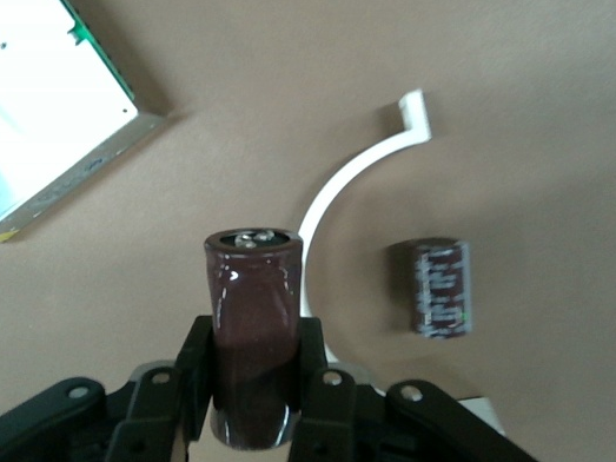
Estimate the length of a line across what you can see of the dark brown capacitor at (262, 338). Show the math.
True size: about 2.5 cm
Endpoints: (213, 338), (299, 338)
Size in the image = 299 - 213 = 86 px
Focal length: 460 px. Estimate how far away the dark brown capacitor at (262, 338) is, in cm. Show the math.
Distance from the camera = focal length * true size / size in the image = 460 * 2.5 / 86 = 13.4 cm
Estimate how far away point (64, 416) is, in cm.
10.1
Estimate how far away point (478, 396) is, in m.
0.257
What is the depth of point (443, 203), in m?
0.249
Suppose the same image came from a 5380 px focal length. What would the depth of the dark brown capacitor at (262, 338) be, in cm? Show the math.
Distance from the camera = focal length * true size / size in the image = 5380 * 2.5 / 86 = 156.4 cm
